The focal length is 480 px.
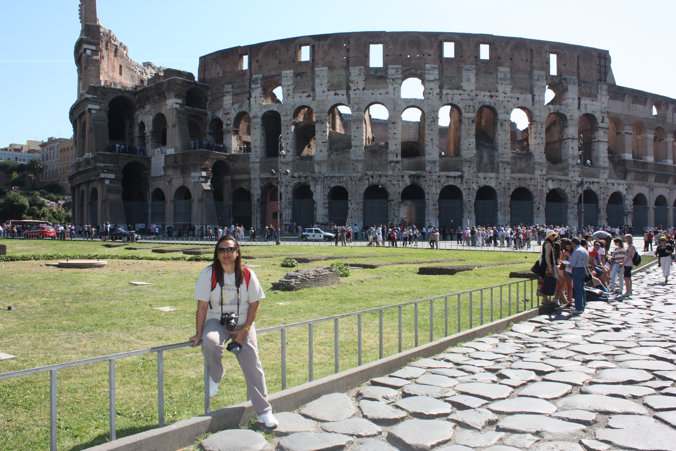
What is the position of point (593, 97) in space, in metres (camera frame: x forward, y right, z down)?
(37.88, 20.20, -10.09)

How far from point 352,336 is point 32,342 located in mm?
3939

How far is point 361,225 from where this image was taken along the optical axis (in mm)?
35062

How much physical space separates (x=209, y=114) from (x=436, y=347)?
3733 centimetres

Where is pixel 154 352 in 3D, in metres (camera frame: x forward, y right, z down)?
(3.29, -1.26, 0.87)

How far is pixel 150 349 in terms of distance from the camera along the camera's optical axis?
319 centimetres

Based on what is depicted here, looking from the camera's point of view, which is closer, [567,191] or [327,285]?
[327,285]

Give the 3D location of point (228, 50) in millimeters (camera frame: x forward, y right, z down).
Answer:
(38562, -8807, -14075)

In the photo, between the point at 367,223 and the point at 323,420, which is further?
the point at 367,223

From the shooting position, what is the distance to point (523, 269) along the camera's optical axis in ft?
47.9

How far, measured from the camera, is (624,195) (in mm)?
39188

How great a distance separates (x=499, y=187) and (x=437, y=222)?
216 inches

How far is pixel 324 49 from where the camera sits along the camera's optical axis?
3553 centimetres

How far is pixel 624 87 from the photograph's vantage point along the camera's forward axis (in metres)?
39.2

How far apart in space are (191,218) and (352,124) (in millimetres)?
14327

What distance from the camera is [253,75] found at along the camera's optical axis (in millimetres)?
37469

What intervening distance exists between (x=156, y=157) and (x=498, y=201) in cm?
2754

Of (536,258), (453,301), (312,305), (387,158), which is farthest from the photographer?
(387,158)

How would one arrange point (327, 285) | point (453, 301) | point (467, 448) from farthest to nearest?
point (327, 285)
point (453, 301)
point (467, 448)

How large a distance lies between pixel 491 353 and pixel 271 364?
260 cm

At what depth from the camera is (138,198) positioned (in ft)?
141

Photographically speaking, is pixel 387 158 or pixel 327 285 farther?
pixel 387 158

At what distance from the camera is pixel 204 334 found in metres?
3.46
